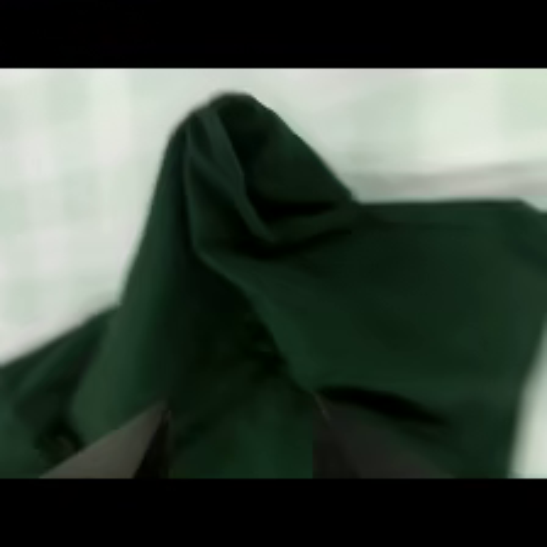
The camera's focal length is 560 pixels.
Prompt: Camera-to-point at column 52, row 289 range?
1) 97 centimeters
2) 48 centimeters
3) 68 centimeters
Response: 2

Prompt: Estimate how far the point at column 455, row 186 lies from the point at column 487, row 318 in the physical scene.
1) 8 centimeters
2) 13 centimeters
3) 4 centimeters
4) 3 centimeters
Response: 1

Prompt: In this picture, how far from the camera is the point at column 455, row 186?
1) 31 centimeters
2) 11 centimeters
3) 18 centimeters
Response: 1

Prompt: I'm trying to tell which is farther from the camera, the point at column 81, row 247 or the point at column 223, row 179.
1) the point at column 81, row 247
2) the point at column 223, row 179
Response: 1

